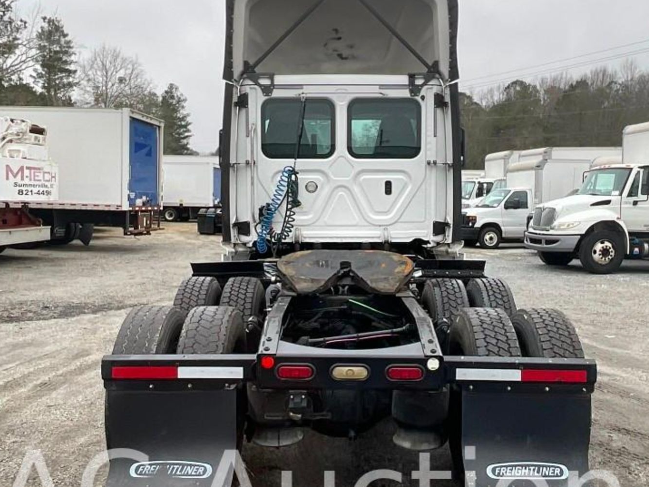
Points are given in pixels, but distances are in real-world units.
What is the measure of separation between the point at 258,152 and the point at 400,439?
3.03 meters

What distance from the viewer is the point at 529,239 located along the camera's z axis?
48.3ft

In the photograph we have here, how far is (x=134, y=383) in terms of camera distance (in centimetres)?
292

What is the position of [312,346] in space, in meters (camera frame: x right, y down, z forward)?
(-0.06, 0.54, 3.36)

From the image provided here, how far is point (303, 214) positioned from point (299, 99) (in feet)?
3.16

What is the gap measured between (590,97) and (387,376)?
48.9 metres

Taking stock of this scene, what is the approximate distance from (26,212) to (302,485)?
13.5 m

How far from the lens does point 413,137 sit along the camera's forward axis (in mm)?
5410

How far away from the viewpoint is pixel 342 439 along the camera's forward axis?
421 cm

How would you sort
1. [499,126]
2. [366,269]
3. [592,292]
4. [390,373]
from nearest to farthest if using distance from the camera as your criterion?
1. [390,373]
2. [366,269]
3. [592,292]
4. [499,126]

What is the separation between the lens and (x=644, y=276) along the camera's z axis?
13.4 meters

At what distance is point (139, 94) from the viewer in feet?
166

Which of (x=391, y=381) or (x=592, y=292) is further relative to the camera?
(x=592, y=292)

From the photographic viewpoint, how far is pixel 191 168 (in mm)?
30979

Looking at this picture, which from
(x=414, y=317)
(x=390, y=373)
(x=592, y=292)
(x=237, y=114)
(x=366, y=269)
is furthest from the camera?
(x=592, y=292)

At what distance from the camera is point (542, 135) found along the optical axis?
157 feet

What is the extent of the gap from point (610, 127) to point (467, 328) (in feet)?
152

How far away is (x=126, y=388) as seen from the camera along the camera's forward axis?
2926mm

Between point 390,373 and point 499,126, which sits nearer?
point 390,373

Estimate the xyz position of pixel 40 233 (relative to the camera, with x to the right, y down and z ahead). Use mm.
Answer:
(-6647, -224, 15248)

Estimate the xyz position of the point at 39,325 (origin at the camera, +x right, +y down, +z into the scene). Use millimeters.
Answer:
(-3506, 1011, 8010)

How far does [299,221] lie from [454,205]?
1.31m

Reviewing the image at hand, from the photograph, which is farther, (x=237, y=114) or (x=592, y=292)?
(x=592, y=292)
